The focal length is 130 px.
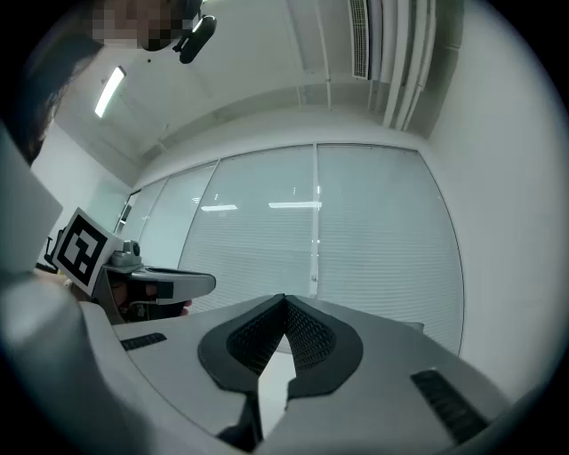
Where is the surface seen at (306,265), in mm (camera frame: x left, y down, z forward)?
(-116, 207, 732)

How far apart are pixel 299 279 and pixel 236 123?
2.254 meters

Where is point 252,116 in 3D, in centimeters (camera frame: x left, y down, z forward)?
(49.1, -168.9, 166.6)

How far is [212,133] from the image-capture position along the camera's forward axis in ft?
5.777

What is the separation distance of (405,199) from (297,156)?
0.917 m

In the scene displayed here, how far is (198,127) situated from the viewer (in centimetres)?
186.0

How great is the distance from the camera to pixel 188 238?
1.001m

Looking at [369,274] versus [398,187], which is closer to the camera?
[369,274]

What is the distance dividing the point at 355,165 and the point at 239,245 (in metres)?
1.053

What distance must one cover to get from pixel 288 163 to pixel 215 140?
1330 millimetres

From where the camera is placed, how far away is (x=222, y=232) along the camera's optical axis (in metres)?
0.945

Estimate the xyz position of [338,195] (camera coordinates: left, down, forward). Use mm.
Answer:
(-360, -226, 867)

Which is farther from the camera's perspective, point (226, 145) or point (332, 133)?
point (226, 145)

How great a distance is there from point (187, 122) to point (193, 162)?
1125 millimetres

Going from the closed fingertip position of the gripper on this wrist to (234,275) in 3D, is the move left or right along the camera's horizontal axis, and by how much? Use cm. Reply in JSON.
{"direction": "left", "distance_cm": 31.6}

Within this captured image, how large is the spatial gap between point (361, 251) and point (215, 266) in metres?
0.930

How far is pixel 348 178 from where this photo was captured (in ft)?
2.962

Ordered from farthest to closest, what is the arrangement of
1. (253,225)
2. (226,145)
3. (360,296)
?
(226,145) > (253,225) > (360,296)

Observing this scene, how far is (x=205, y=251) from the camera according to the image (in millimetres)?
914

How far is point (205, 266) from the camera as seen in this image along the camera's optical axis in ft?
2.835

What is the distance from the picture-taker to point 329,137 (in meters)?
1.109

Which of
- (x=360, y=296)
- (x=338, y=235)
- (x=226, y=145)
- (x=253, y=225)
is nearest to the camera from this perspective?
(x=360, y=296)

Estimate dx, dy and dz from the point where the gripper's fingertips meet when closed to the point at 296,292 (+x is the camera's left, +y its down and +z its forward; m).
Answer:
(-0.067, 0.295, 0.577)

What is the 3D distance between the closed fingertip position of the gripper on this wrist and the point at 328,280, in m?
0.657

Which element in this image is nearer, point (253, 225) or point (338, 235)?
point (338, 235)

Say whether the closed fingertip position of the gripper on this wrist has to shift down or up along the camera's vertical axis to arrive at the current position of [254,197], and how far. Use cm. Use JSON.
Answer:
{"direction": "up", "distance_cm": 28.9}

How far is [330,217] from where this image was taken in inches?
32.18
